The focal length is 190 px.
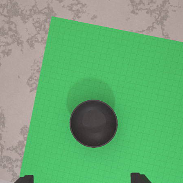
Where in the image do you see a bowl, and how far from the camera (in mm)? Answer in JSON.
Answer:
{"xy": [93, 123], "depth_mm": 457}

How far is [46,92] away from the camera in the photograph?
0.466 m

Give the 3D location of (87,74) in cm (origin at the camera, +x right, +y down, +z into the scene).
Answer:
(-0.9, -4.1, 45.9)

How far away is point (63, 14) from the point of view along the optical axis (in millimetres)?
460

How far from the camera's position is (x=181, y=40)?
445 mm

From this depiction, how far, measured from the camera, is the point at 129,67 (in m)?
0.453

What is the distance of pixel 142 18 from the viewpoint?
44.9 cm

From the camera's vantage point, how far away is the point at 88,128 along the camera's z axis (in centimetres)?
45.8

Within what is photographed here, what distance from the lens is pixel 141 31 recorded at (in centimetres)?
45.0

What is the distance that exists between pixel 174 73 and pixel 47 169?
0.379 metres

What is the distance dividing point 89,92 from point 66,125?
9.8 cm

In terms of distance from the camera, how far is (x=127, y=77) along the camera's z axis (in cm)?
45.4

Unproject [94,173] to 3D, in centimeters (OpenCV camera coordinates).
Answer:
(0.8, 19.8, 46.4)

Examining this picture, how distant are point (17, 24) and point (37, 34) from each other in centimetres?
5.7

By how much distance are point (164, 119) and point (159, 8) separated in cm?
25.6
